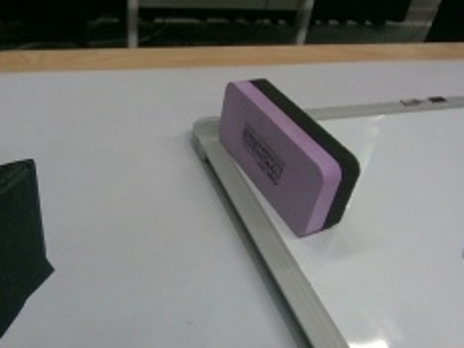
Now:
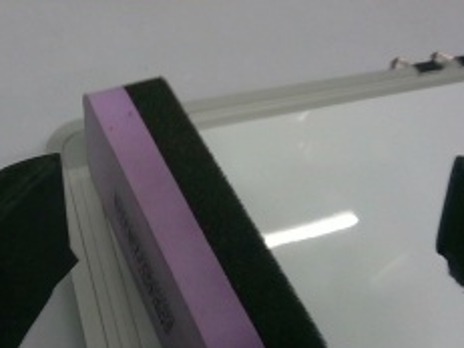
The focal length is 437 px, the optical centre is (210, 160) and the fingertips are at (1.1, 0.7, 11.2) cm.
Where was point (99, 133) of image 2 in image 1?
[237, 95]
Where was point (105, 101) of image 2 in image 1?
[240, 84]
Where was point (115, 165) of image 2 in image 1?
[249, 105]
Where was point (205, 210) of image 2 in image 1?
[299, 120]
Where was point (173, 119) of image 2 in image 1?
[276, 93]
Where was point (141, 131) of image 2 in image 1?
[261, 94]
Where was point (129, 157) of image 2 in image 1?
[257, 100]
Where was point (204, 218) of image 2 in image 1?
[299, 122]
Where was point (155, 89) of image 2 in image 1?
[263, 81]
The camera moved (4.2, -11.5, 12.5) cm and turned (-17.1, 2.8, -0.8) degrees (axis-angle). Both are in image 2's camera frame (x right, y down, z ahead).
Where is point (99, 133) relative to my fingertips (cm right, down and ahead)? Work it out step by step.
In image 1: (237, 95)
Lens distortion: small
Without the rotation = (237, 95) rotated by (17.1, -2.8, 0.8) degrees = (219, -48)
Disparity in y = -48 - 133 = -181 px
Pixels from centre = -48 - 160 = -208 px
Depth = (focal length * move down - pixels from centre * move ahead) / disparity = (437 * (-11.5) - (-208) * 12.5) / (-181) = (-5025.5 - (-2600)) / (-181) = -2425.5 / (-181) = 13.4 cm
Right of the camera = (x - centre x) * depth / focal length = (99 - 210) * 13.4 / 437 = -3.4 cm
Down from the camera = (y - centre y) * depth / focal length = (133 - 160) * 13.4 / 437 = -0.8 cm
From the fingertips = (right, down, depth) - fingertips = (-3.4, -0.8, 13.4) - (1.1, 0.7, 11.2) = (-4.5, -1.5, 2.2) cm
Between the fingers? no
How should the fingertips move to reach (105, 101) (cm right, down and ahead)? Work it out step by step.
In image 1: (240, 84)
Lens distortion: small
Without the rotation = (240, 84) rotated by (17.1, -2.8, 0.8) degrees = (223, -62)
Disparity in y = -62 - 101 = -163 px
Pixels from centre = -62 - 160 = -222 px
Depth = (focal length * move down - pixels from centre * move ahead) / disparity = (437 * (-11.5) - (-222) * 12.5) / (-163) = (-5025.5 - (-2775)) / (-163) = -2250.5 / (-163) = 13.8 cm
Right of the camera = (x - centre x) * depth / focal length = (105 - 210) * 13.8 / 437 = -3.3 cm
Down from the camera = (y - centre y) * depth / focal length = (101 - 160) * 13.8 / 437 = -1.9 cm
From the fingertips = (right, down, depth) - fingertips = (-3.3, -1.9, 13.8) - (1.1, 0.7, 11.2) = (-4.4, -2.6, 2.6) cm
Between the fingers? no
